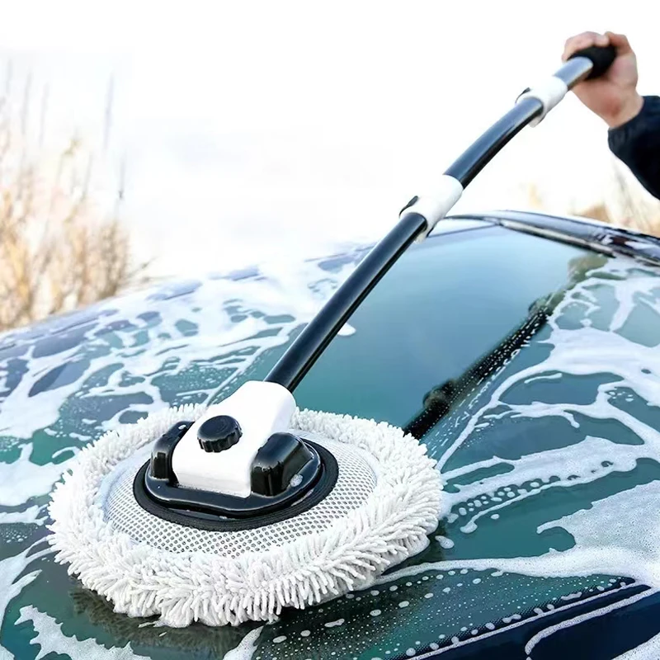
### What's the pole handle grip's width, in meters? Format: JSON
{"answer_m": 0.04}

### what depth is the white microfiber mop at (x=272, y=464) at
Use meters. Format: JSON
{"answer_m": 1.12}

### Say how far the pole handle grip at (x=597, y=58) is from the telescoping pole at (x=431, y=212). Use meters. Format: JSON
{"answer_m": 0.56}

